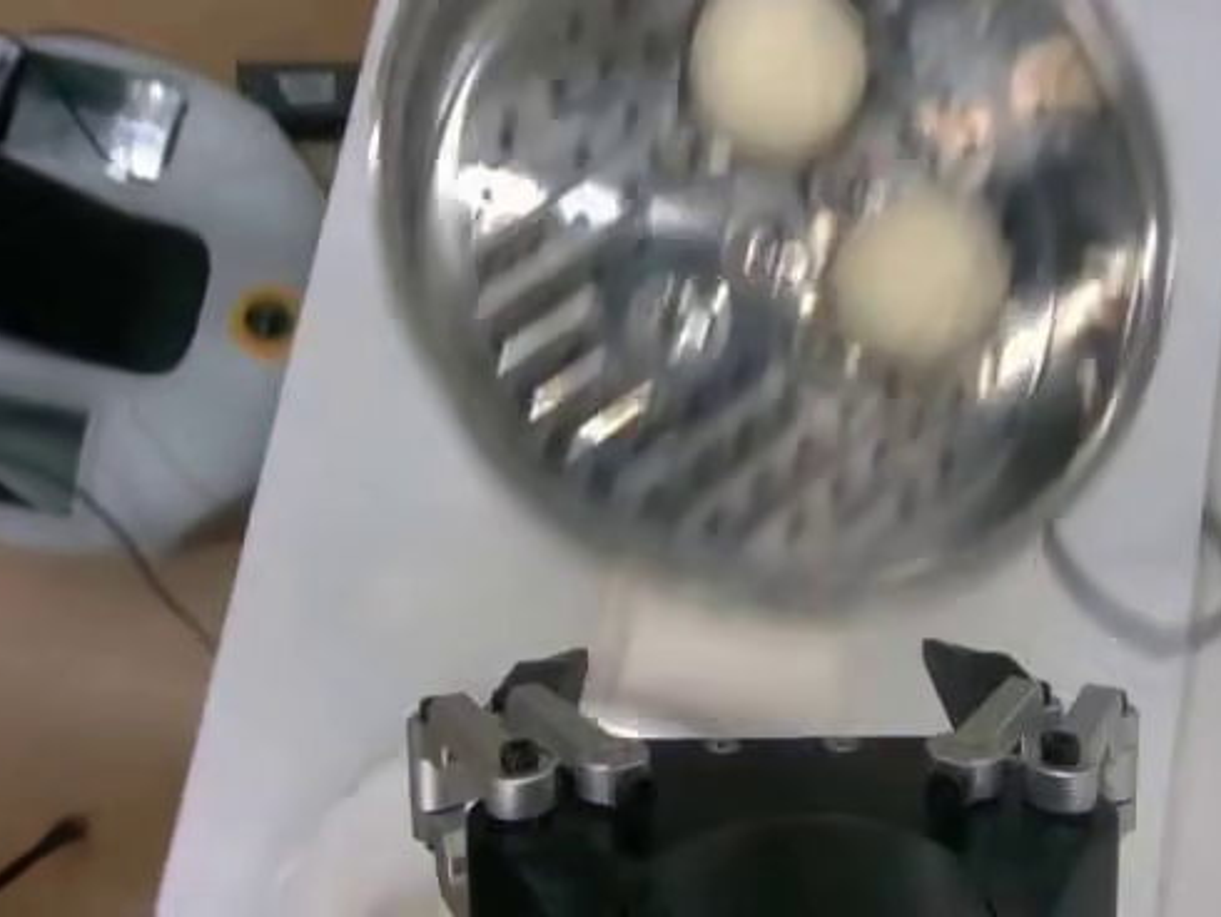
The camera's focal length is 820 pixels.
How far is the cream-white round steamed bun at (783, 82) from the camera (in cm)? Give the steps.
Real size ≈ 7.2 cm
Endpoints: (691, 82), (865, 82)
Size in the image = 865 - 691 = 174 px
Depth = focal length · real size / size in the image = 820 · 7.2 / 174 = 33.9 cm
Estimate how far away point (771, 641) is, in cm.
29.1
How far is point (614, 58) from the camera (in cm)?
35.3
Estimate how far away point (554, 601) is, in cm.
47.4
